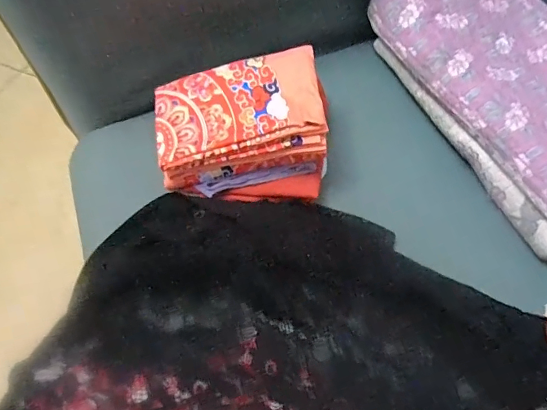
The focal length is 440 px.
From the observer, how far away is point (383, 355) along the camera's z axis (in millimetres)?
480

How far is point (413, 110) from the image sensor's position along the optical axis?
2.069ft

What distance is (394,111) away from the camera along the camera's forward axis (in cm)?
64.1

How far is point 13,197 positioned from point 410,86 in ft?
3.24

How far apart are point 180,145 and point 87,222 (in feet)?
0.62

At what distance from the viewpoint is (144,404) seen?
36.4 centimetres

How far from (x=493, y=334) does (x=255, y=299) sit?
26.2 cm

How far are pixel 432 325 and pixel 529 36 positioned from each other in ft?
1.35

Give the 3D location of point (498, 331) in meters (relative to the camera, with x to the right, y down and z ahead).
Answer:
(0.243, 0.137, 0.478)

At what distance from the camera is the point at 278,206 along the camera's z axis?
551 millimetres

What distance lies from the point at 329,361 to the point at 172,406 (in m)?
0.18

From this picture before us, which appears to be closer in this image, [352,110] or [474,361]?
[474,361]

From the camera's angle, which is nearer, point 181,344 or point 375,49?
point 181,344

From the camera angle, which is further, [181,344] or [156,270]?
[156,270]

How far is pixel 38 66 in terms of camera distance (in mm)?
579

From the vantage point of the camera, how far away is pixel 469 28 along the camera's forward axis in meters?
0.58

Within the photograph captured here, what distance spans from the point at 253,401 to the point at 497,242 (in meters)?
0.39

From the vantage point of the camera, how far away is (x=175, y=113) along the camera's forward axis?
534mm

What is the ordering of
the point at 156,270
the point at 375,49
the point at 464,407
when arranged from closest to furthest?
the point at 464,407 → the point at 156,270 → the point at 375,49

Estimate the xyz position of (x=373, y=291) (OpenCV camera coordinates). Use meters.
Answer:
(0.114, 0.099, 0.508)

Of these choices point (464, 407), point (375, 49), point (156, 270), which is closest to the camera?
point (464, 407)

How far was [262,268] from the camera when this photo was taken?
526 mm

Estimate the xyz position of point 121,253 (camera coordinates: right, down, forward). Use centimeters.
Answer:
(-17.6, 5.6, 51.4)
